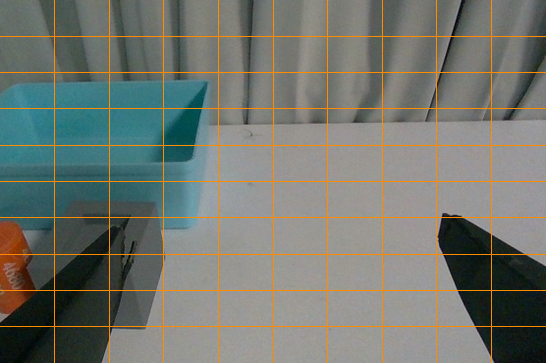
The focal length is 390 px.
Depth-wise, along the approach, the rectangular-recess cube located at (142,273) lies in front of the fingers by 17.2 cm.
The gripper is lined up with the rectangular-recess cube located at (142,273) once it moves 9.3 cm to the left and 21.3 cm down.
